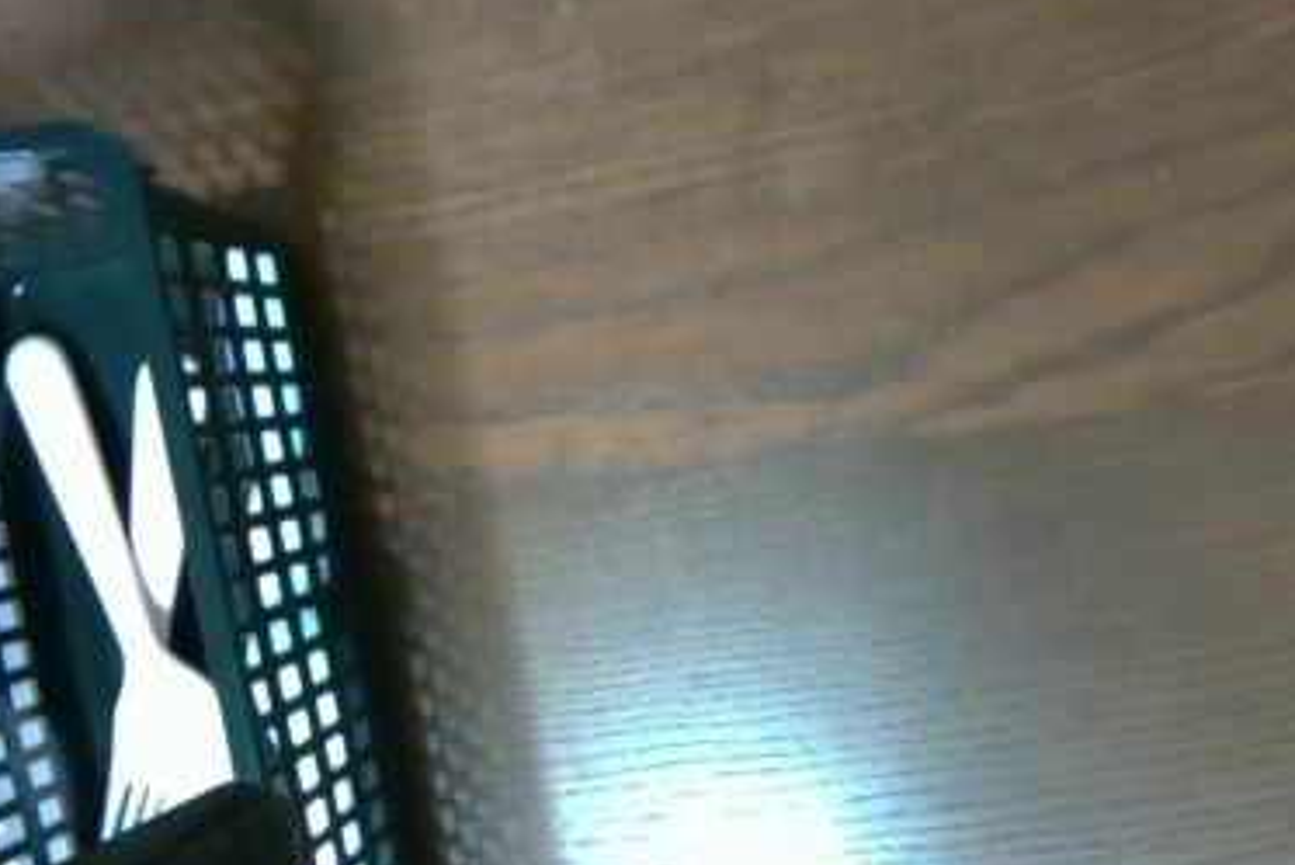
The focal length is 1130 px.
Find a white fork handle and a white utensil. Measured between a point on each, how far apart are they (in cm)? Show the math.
White fork handle: pixel (39, 376), depth ≈ 33.9 cm
White utensil: pixel (171, 741), depth ≈ 33.6 cm
Offset in the image plane ≈ 11.8 cm
Depth offset = 33.9 - 33.6 = 0.3 cm
Distance = sqrt(offset in the image plane^2 + depth offset^2) = sqrt(11.8^2 + 0.3^2) = 11.8 cm
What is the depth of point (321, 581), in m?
0.314
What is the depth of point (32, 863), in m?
0.332
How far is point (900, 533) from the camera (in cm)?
32.0
